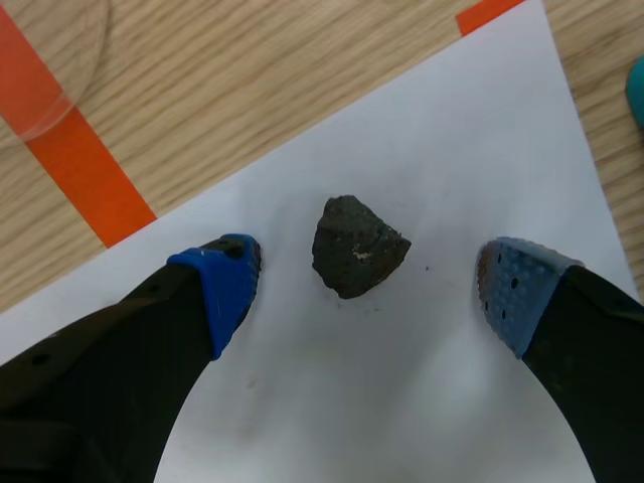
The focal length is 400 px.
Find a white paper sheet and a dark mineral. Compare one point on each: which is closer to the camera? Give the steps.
White paper sheet: at (389, 384), depth: about 13.3 cm
Dark mineral: at (358, 249), depth: about 9.8 cm
Comparison: 9.8 < 13.3
Answer: dark mineral
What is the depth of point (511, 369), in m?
0.129
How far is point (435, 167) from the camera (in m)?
0.108
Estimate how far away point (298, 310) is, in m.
0.125
